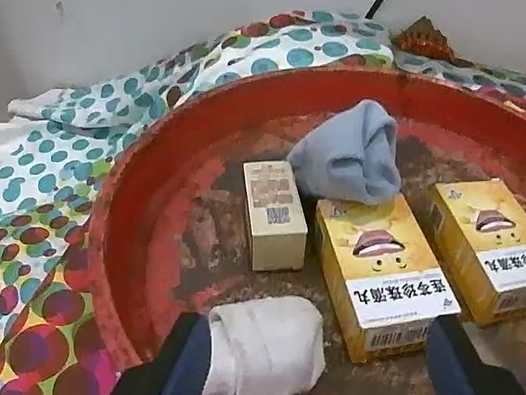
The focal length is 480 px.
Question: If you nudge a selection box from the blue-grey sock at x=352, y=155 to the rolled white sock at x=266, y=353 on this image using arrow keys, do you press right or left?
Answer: left

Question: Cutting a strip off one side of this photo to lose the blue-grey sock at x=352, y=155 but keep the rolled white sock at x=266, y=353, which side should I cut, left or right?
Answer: right

